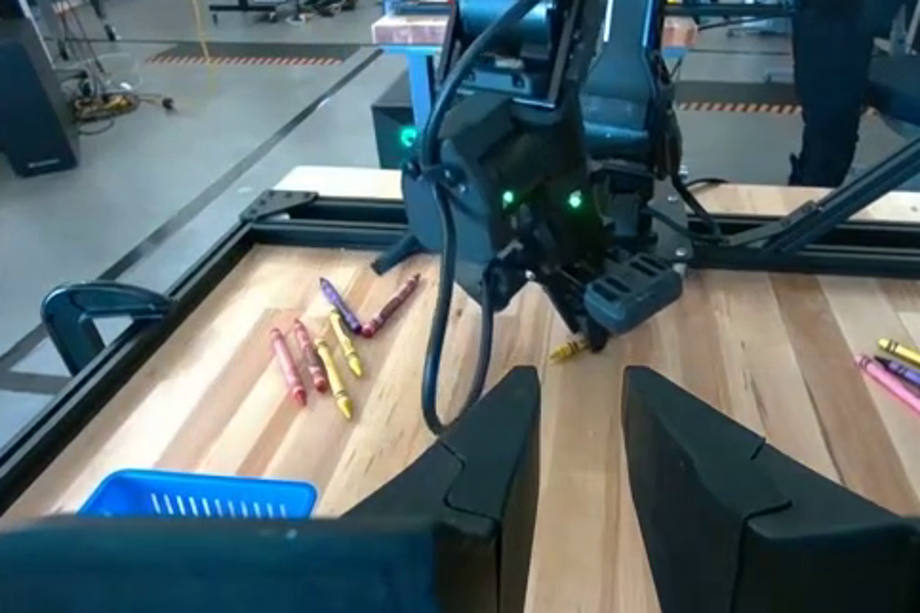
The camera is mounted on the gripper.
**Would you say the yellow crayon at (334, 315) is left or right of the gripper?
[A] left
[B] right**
[A]

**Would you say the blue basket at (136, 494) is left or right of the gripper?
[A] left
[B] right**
[A]

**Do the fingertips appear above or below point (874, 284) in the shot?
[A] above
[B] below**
[B]

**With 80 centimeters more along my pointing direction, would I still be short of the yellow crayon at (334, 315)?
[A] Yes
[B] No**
[B]

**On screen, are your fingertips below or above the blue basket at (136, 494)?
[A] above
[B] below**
[A]

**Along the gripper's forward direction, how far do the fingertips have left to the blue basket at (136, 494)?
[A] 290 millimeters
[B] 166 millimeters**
[B]

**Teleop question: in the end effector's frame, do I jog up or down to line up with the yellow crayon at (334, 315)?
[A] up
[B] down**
[B]

